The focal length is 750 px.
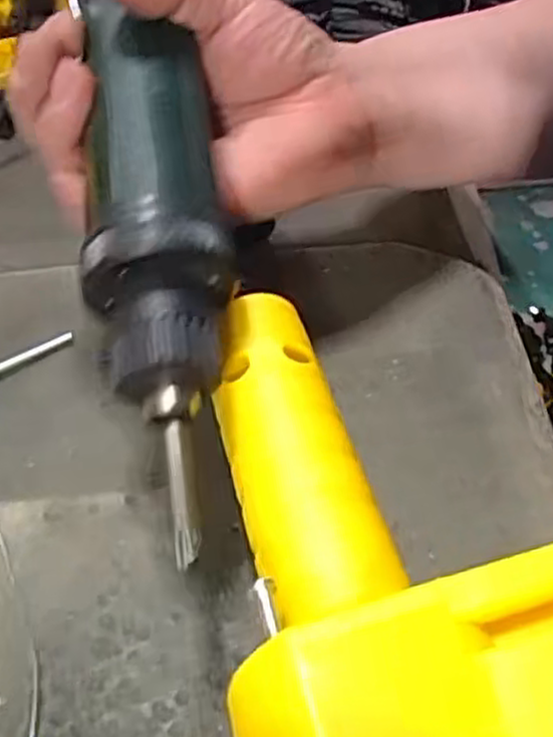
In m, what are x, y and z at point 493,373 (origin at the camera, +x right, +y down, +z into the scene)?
(0.076, 0.001, 0.263)

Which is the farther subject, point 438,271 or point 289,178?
point 438,271

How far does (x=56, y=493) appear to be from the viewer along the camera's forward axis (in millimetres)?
247

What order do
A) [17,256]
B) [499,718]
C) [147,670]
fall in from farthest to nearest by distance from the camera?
[17,256]
[147,670]
[499,718]

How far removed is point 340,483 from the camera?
0.613ft

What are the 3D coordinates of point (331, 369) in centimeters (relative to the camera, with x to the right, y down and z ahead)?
(2.0, -0.1, 27.7)

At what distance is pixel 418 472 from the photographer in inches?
9.50

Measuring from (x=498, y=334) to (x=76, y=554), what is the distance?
0.16m

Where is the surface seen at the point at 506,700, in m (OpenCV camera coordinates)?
(0.042, 0.059, 0.146)

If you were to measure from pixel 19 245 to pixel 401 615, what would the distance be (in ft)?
0.88

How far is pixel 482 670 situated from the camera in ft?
0.49

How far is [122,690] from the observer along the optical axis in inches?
7.88

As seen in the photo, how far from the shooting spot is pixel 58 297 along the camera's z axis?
1.058 feet

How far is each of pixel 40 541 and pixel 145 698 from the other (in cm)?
5.8

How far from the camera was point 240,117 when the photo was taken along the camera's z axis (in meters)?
0.26

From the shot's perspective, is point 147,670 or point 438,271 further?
point 438,271

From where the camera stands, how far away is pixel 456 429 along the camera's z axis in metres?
0.25

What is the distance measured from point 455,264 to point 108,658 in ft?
0.61

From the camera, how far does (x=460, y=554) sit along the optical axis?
0.720ft

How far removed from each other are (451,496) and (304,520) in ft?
0.23

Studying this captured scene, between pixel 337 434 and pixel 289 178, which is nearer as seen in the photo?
pixel 337 434

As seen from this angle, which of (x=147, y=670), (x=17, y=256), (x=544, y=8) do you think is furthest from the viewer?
(x=17, y=256)

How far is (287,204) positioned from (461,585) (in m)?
0.14
